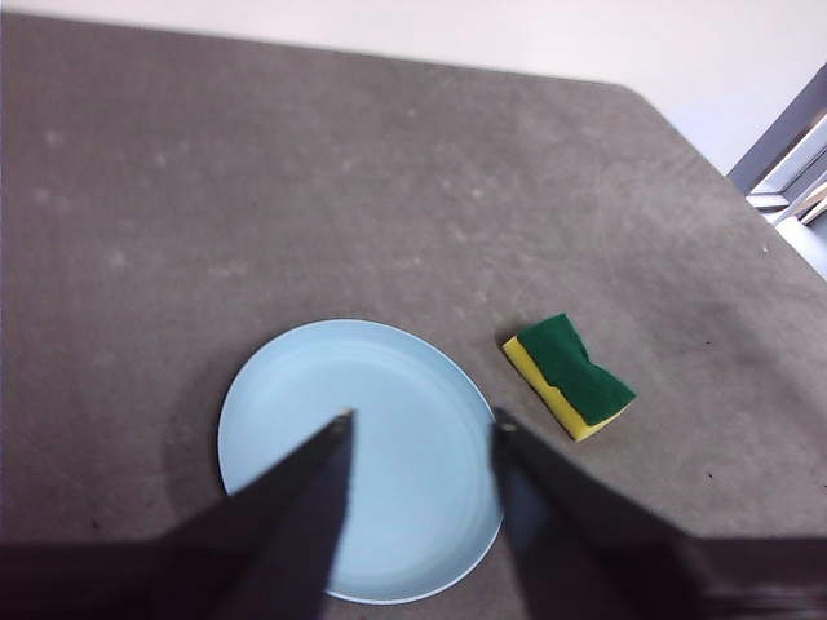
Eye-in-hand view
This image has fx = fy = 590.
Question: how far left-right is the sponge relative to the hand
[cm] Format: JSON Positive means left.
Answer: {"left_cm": -13.2}

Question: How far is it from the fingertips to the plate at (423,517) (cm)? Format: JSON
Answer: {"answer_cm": 28.6}

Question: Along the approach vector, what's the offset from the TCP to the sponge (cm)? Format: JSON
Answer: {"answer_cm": 30.9}

